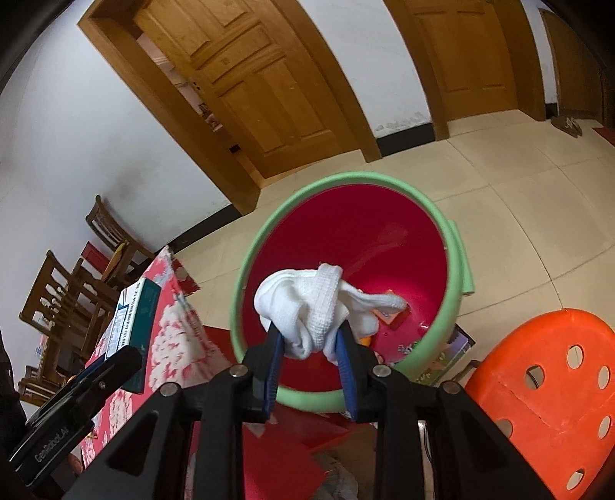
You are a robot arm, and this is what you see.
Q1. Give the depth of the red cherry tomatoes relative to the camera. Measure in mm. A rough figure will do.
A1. no red cherry tomatoes visible

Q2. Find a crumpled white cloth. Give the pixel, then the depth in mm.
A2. 319,308, 105mm

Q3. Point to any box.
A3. 133,327

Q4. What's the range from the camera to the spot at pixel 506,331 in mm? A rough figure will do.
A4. 475

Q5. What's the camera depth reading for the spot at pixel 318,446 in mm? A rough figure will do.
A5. 211

